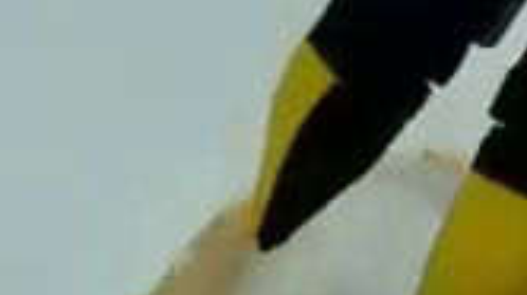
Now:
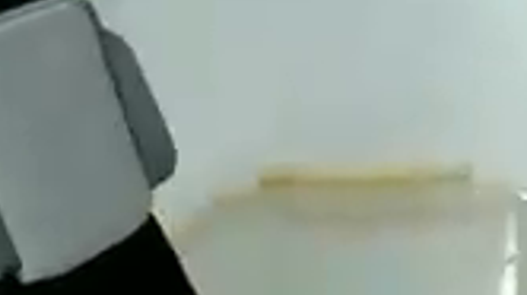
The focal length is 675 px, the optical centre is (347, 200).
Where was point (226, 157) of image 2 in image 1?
hidden
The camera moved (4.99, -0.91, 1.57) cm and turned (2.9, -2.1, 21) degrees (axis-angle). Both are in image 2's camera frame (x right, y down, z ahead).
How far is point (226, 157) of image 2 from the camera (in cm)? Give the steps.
In image 1: hidden, so can't triangulate
Depth by eye ~ 33.3 cm
